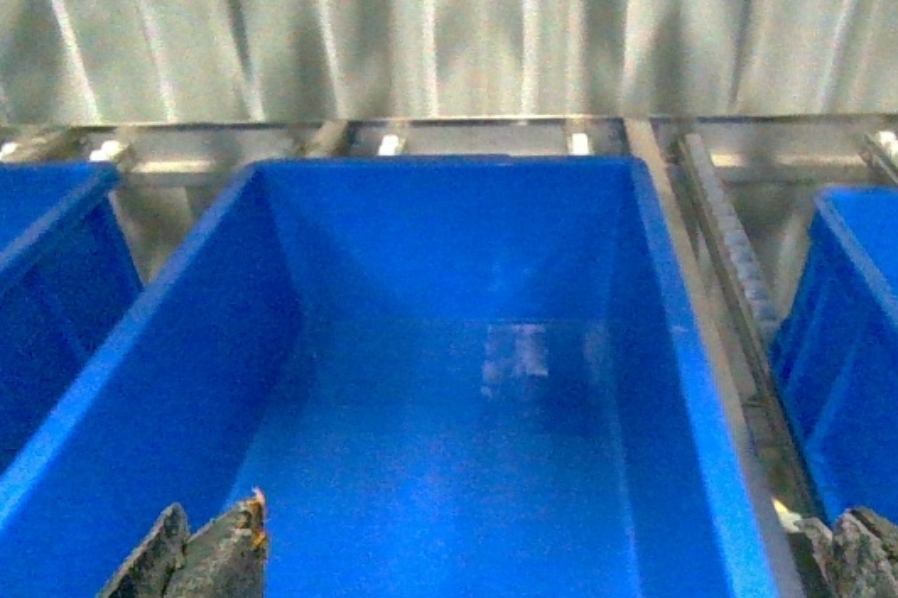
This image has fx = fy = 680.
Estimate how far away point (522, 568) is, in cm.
48.3
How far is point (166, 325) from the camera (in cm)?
45.7
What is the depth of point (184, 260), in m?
0.498
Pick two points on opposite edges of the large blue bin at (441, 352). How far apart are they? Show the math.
Real size ~ 36.0 cm
Edge pixels: (16, 463), (736, 463)
Size in the image = 736 - 16 = 720 px
